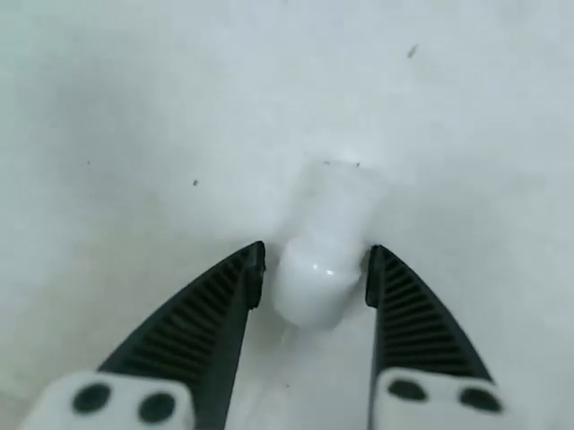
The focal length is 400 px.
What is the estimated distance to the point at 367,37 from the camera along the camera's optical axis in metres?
0.113

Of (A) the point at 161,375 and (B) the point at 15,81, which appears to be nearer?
(A) the point at 161,375

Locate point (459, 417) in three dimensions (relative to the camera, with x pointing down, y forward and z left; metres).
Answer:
(0.035, 0.070, -0.028)

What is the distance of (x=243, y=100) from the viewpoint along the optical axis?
120mm

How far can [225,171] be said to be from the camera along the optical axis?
0.422ft

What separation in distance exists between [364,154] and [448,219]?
35 millimetres

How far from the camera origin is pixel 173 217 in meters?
0.134

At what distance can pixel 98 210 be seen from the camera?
135mm

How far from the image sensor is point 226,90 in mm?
119

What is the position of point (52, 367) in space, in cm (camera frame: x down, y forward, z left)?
(6.2, 16.4, 9.9)

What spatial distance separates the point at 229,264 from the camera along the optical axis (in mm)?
118

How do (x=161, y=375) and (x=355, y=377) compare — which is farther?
(x=355, y=377)

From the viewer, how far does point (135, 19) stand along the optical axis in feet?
0.366

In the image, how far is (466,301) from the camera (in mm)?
141

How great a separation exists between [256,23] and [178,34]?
22 mm

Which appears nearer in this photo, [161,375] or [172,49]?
[161,375]

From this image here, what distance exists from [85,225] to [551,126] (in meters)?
0.150

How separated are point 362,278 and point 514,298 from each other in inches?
2.07

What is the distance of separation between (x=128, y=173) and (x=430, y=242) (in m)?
0.100

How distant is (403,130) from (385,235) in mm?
35

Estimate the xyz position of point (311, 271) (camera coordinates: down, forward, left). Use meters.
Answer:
(0.018, 0.127, -0.005)
